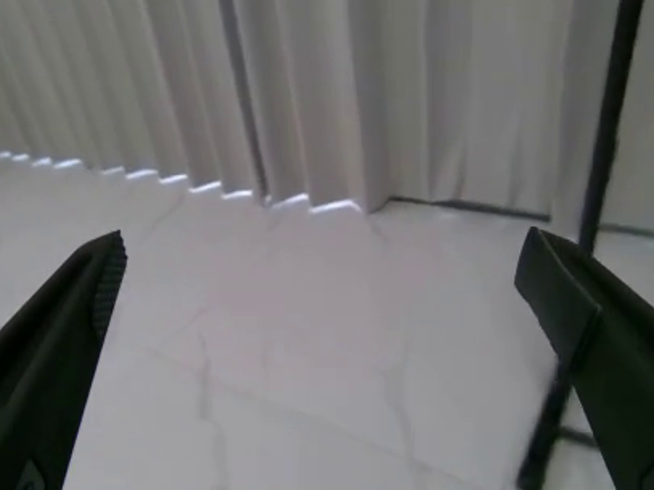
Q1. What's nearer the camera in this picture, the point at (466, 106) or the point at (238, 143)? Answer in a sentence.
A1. Between the point at (238, 143) and the point at (466, 106), the nearer to the camera turns out to be the point at (466, 106).

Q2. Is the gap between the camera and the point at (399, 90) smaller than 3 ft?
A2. no

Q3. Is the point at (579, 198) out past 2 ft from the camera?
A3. yes

